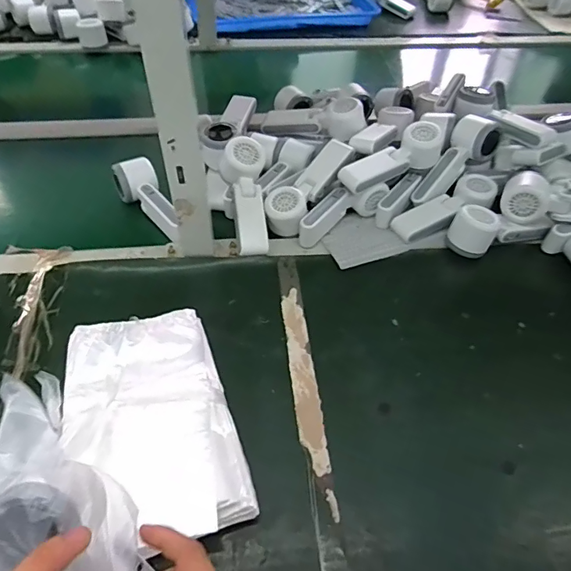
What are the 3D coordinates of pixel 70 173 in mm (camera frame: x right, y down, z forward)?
(-942, -489, 2018)

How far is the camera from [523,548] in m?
0.419

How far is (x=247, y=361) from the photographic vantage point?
1.720 ft

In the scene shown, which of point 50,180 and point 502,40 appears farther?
point 50,180

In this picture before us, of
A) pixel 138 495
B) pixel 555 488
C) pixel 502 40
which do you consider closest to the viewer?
pixel 138 495

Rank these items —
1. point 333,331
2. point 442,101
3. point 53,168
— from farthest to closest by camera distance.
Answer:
1. point 53,168
2. point 442,101
3. point 333,331

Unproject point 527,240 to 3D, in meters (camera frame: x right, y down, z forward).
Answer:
(0.345, -0.064, 0.659)

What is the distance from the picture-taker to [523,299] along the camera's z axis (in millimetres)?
592

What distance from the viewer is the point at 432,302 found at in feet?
1.949

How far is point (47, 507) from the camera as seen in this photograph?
260 mm

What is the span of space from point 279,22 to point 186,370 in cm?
100.0

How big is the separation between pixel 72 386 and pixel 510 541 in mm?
439

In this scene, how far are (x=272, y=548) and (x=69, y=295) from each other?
0.368 m

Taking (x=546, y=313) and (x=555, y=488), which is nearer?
(x=555, y=488)

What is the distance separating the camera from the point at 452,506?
43.7cm

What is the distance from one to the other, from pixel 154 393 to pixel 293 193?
334 mm

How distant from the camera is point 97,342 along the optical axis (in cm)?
48.8

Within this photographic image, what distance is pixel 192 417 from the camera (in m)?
0.435

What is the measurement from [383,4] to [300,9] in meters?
0.225

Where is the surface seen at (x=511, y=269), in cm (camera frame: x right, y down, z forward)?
(30.7, -2.2, 62.6)

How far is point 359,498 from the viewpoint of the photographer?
0.438m

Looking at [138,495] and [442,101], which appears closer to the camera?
[138,495]

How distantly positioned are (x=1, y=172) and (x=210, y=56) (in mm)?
1353
